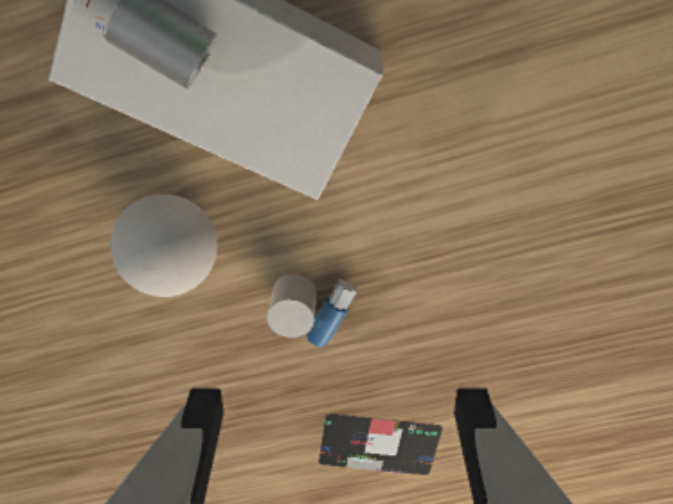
1. Looking at the image, is the battery at <143, 24> situated on the gripper's left or right?
left
2. Looking at the image, is the card at <378, 443> situated on the gripper's left or right?
right
3. Looking at the image, is the cap at <292, 306> situated on the gripper's left or right?
left
4. Looking at the image, is the ball at <162, 245> situated on the gripper's left or right?
left
5. Looking at the image, is the box at <254, 74> situated on the gripper's left or right?
left
6. How far from the tips of my gripper is the plug at <332, 314>? Roughly is fine.
approximately 0.26 m
